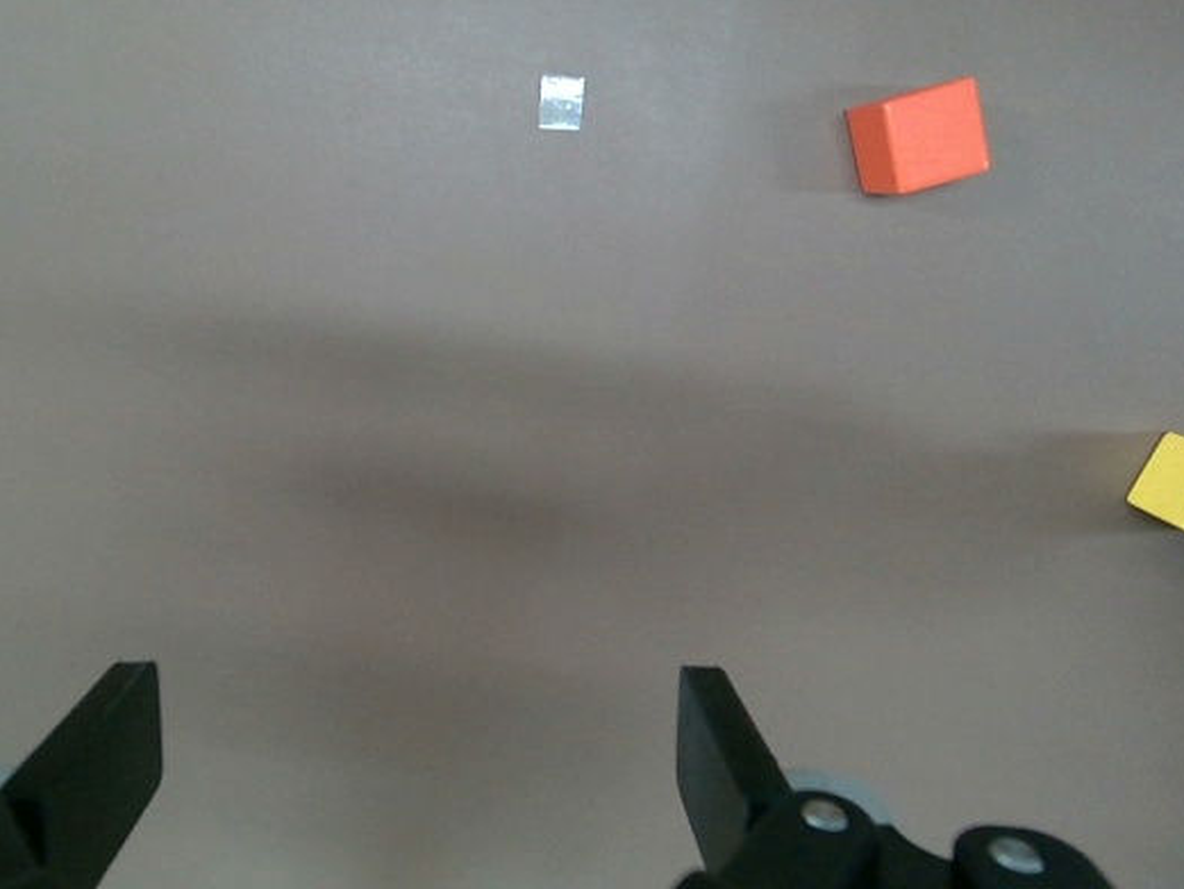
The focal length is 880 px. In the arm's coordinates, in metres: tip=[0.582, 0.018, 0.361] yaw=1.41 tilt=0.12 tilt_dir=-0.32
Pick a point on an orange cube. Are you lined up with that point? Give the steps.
Orange cube: at (921, 137)
Where the gripper would land: (472, 327)
Gap right in the picture: about 0.238 m
Gap up in the picture: about 0.106 m
Picture right, in the arm's axes = (cos(yaw), sin(yaw)) = (cos(1.41), sin(1.41)) = (0.160, 0.987)
Picture up, in the arm's axes = (-sin(yaw), cos(yaw)) = (-0.987, 0.160)
Move = gap right * picture right + gap up * picture up = 0.238 * (0.160, 0.987) + 0.106 * (-0.987, 0.160) = (-0.067, 0.252) m
New position = tip + move = (0.582, 0.018) + (-0.067, 0.252) = (0.515, 0.270) m
Length of the move = sqrt((-0.067)^2 + 0.252^2) = 0.261 m
Lined up (within 0.02 m)? 0.261 >= 0.02, so no
